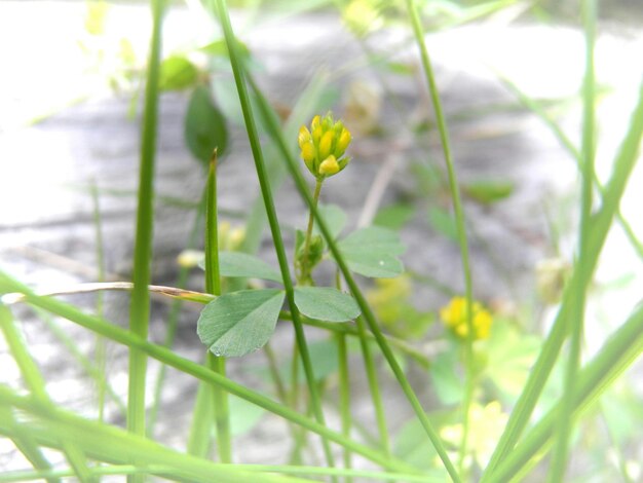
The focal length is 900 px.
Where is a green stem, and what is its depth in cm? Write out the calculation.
Pixel: (217, 290)
Edge pixels: (214, 154), (223, 459)
Apparent span = sqrt((223 - 214)**2 + (459 - 154)**2) = 305 px
Actual span ~ 3.1 cm
Depth = focal length * actual span / apparent span = 900 * 3.1 / 305 = 9.1 cm
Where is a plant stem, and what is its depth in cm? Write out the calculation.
Pixel: (363, 305)
Edge pixels: (255, 89), (455, 481)
Apparent span = sqrt((455 - 255)**2 + (481 - 89)**2) = 440 px
Actual span ~ 4.4 cm
Depth = focal length * actual span / apparent span = 900 * 4.4 / 440 = 9.0 cm
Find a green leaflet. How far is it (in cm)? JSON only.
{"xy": [239, 321], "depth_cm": 9.1}
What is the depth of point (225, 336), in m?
0.089
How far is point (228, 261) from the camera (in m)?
0.101
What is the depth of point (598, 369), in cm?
8.1
